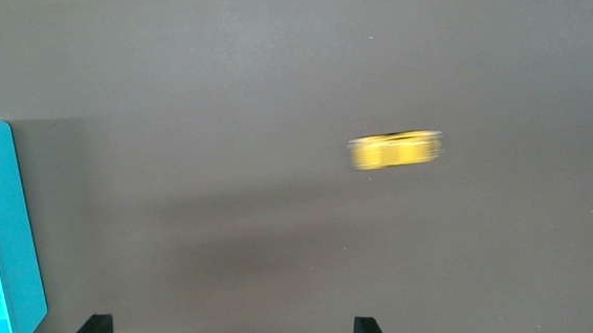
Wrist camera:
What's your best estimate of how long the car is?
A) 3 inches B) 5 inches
B
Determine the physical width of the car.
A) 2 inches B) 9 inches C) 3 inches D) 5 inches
A
